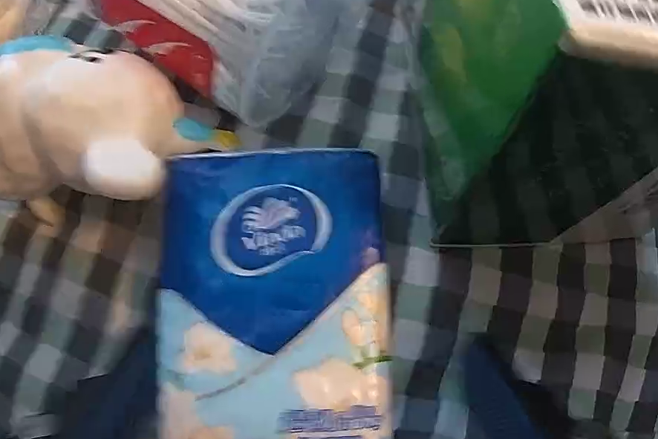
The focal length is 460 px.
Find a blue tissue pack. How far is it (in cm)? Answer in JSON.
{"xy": [275, 278], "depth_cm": 9.7}
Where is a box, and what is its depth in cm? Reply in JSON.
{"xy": [613, 41], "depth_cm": 4.1}
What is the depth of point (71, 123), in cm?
9.2
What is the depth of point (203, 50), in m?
0.110
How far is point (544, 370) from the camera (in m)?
0.106
